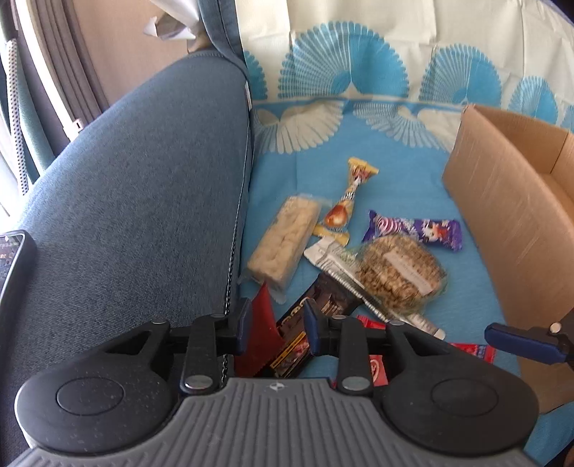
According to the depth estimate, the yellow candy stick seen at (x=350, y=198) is 29.1 cm from the camera.
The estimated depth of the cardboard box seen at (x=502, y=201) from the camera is 20.9 cm.
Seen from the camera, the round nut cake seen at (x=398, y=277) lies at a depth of 21.5 cm.
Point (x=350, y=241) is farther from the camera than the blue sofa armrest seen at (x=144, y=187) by 14.1 cm.
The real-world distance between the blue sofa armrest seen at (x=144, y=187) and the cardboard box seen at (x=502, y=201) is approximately 32.8 cm.
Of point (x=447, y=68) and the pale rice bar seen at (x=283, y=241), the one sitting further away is point (x=447, y=68).
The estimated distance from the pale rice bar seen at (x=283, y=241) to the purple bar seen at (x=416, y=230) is 14.6 cm.
